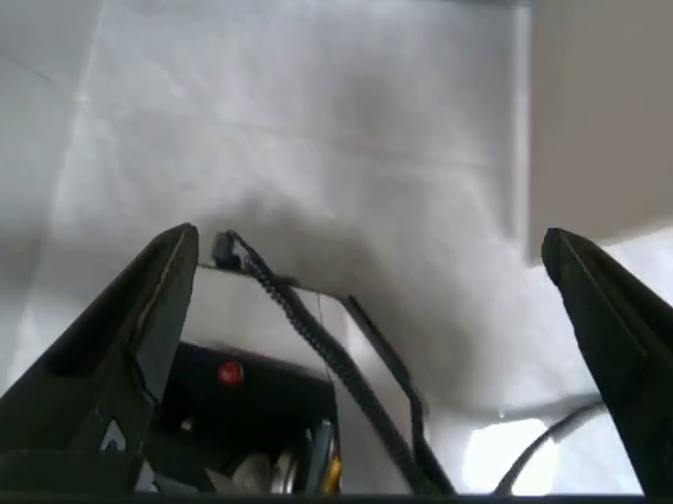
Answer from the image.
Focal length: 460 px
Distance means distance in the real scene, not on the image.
Q: Give an estimate of the distance between the point at 351,172 and the point at 132,70.
A: Straight-line distance, the point at 351,172 to the point at 132,70: 50.7cm.
Q: Give me the depth of the point at 351,172.
A: In this image, the depth of the point at 351,172 is roughly 78.3cm.
Q: What's the camera depth reading for the point at 477,146?
A: In this image, the depth of the point at 477,146 is roughly 73.2cm.
Q: How far does the point at 262,128 lie from the point of view of this shot?
A: The point at 262,128 appears at a camera distance of 83.4cm.
Q: In this image, is the point at 13,160 over 200cm away from the camera? Answer yes or no.
A: no
